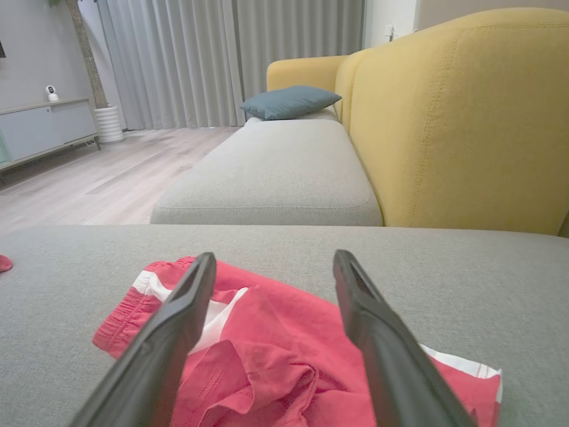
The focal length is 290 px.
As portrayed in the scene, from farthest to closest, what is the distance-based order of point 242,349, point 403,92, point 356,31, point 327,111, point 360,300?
1. point 356,31
2. point 327,111
3. point 403,92
4. point 242,349
5. point 360,300

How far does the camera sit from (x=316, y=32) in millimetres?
3370

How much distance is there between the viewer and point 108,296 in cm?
32.6

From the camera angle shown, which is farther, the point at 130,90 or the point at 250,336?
the point at 130,90

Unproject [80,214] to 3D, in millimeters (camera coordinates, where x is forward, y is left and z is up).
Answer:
(1494, 1087, -3)

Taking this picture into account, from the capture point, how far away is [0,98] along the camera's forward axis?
2.263m

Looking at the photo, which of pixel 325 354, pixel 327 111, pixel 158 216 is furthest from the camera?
pixel 327 111

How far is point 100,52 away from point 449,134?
421.7cm

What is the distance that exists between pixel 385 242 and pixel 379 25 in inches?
103.03

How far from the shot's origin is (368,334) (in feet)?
0.247

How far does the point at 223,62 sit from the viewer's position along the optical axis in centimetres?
354.8

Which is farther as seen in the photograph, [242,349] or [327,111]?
[327,111]

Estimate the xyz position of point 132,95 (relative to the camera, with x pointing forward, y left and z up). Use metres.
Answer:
(3.806, 1.981, 1.540)

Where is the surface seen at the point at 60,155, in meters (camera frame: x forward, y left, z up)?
(2.807, 2.230, 0.579)

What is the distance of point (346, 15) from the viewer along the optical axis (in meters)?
3.278

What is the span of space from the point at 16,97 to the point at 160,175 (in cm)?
165.3

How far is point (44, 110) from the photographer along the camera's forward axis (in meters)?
2.305

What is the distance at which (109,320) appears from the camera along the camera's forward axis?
0.749 ft

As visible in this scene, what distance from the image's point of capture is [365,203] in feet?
2.219

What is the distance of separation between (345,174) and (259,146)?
0.388 m

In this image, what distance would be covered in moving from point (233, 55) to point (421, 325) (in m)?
3.843

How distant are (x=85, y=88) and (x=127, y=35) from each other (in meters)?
0.908
